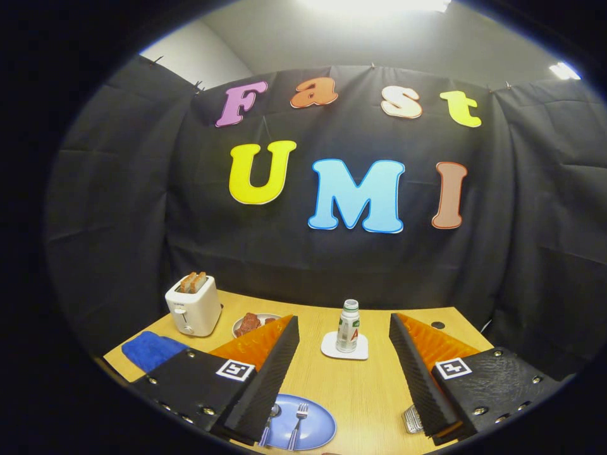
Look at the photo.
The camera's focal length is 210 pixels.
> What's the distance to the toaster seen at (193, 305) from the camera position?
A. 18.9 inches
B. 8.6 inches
A.
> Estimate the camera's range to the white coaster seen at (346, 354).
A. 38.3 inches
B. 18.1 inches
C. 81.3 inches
B.
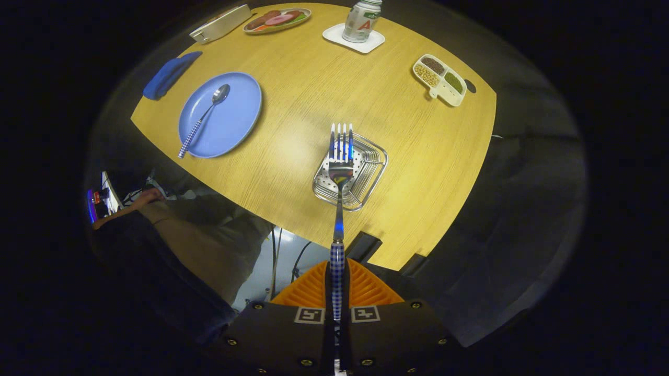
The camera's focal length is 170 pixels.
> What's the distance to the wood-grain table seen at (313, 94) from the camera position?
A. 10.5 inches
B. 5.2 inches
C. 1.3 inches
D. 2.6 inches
A.
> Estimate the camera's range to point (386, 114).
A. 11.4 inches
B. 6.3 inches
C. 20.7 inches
A.
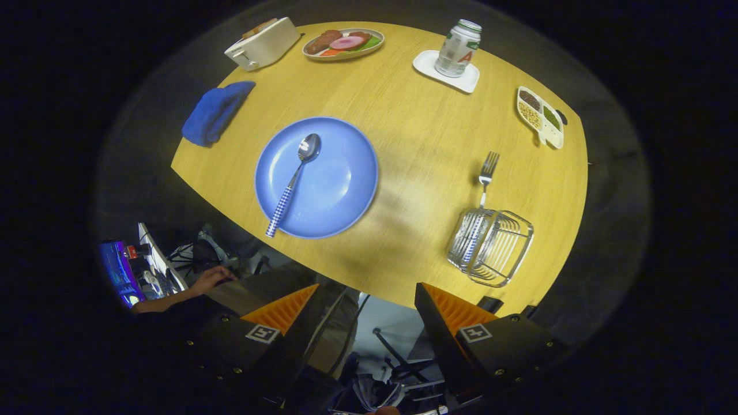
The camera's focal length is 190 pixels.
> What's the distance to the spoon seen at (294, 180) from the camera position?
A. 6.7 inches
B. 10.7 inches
B.
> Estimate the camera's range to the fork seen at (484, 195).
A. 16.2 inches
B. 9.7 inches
B.
